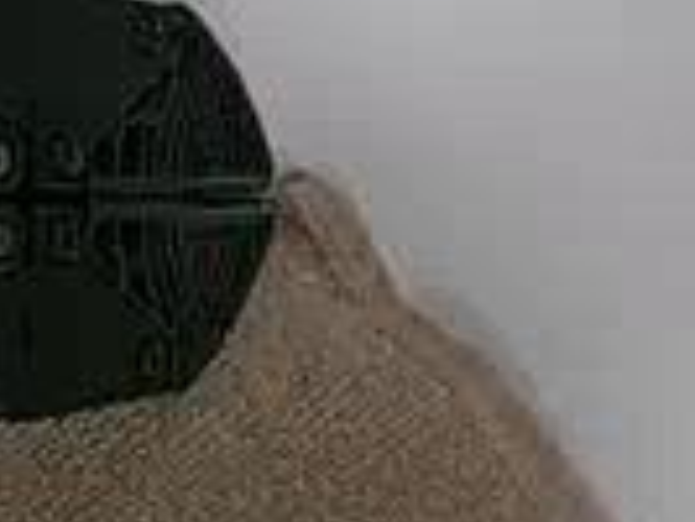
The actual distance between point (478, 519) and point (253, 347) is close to 5.2 cm.
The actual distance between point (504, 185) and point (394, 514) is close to 6.5 cm.
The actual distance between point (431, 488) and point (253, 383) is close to 3.7 cm.
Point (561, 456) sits 21.8 cm from the camera.
